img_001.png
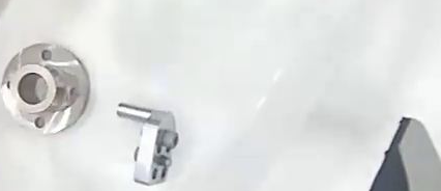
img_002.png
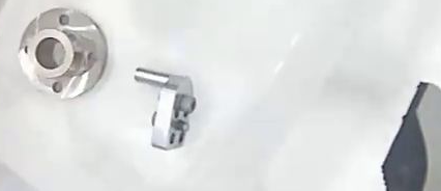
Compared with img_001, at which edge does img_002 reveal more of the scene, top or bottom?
Bottom.

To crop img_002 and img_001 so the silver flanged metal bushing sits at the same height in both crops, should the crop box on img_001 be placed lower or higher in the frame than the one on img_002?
Lower.

